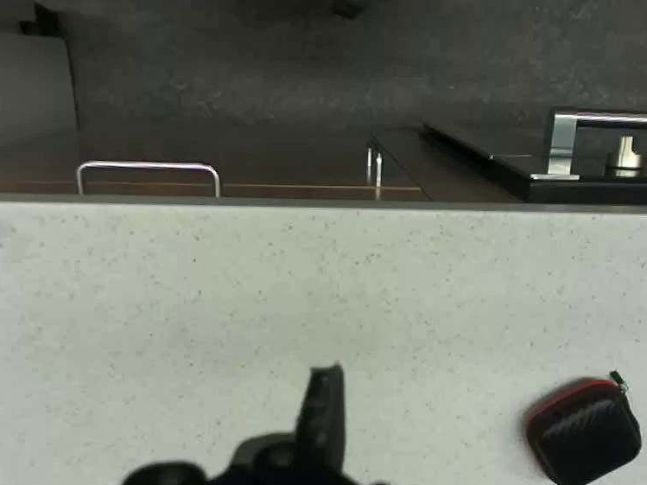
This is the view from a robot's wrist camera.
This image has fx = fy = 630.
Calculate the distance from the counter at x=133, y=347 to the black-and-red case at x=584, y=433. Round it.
Best guess: 31 centimeters.
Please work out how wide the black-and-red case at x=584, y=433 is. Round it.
Close to 8 centimeters.
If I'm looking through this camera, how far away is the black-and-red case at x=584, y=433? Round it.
I'd say 45 centimeters.
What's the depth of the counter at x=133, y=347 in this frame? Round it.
Around 42 centimeters.
